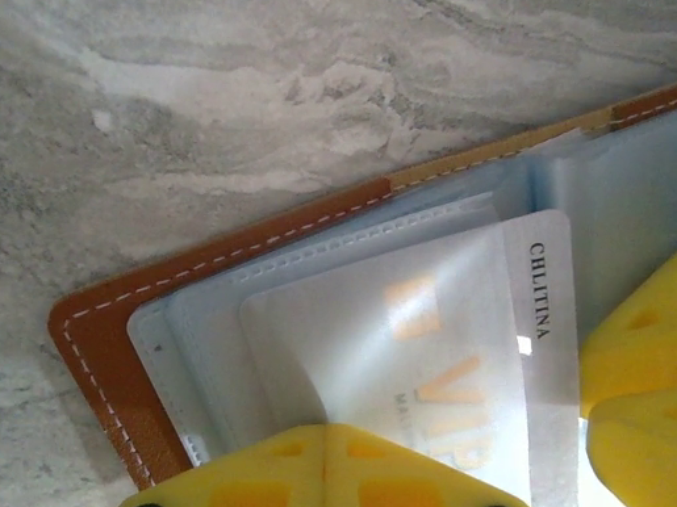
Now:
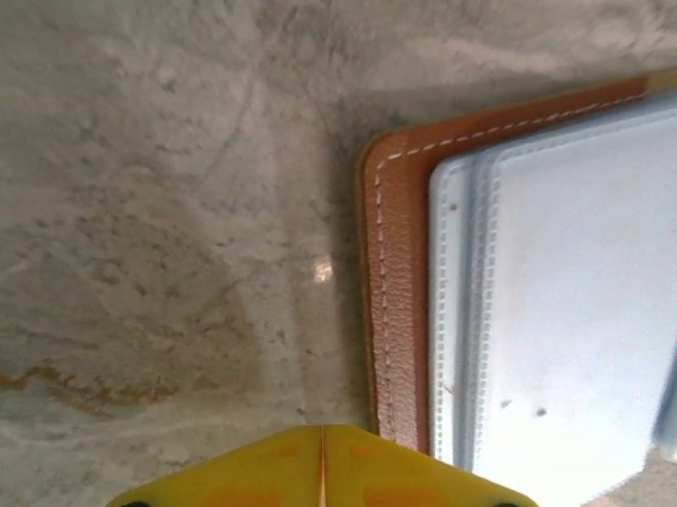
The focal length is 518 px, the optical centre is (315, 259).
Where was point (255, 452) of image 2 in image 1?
on the gripper
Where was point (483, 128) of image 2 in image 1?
[210, 257]
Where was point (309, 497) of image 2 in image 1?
on the gripper
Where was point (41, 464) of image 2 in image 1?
out of view
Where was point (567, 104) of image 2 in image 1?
[309, 219]
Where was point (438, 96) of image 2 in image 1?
[161, 229]
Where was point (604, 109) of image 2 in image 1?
[357, 216]
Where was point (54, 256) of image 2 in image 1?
out of view
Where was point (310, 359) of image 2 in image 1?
[89, 485]
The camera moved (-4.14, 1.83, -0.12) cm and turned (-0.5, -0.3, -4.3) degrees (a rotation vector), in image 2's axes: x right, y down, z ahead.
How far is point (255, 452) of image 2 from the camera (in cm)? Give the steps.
In image 1: it moves with the camera, so can't triangulate
Estimated depth ≈ 7.7 cm
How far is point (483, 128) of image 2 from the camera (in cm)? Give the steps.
In image 1: (210, 257)
Lens distortion: small
Without the rotation = (210, 257) rotated by (0.5, 0.3, 4.3) degrees = (213, 245)
Disparity in x = 213 − 483 = -270 px
Pixels from centre = 213 − 315 = -102 px
Depth = (focal length × move right − pixels from centre × move ahead) / disparity = (518 × (-4.14) − (-102) × (-0.12)) / (-270) = (-2144.52 − 12.24) / (-270) = -2156.76 / (-270) = 8.0 cm
